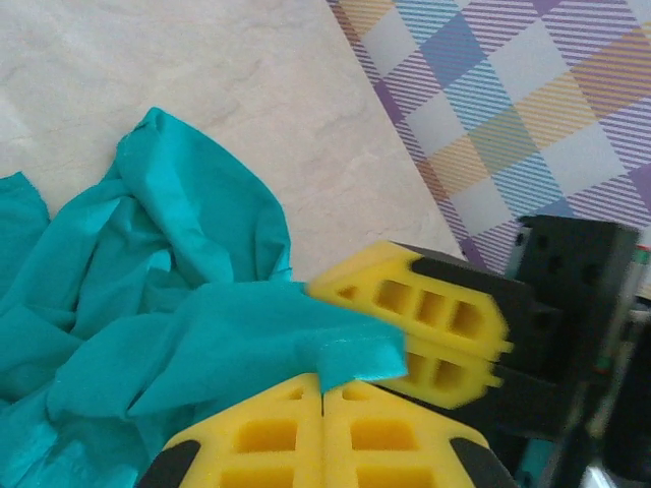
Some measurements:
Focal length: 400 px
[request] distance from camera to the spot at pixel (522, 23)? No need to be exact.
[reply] Estimated at 60cm.
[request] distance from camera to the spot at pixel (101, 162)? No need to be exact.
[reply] Estimated at 35cm.
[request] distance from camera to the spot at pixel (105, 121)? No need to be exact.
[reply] Estimated at 37cm.
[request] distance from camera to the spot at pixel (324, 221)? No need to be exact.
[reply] Estimated at 51cm.
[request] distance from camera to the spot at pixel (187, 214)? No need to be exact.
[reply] Estimated at 37cm.
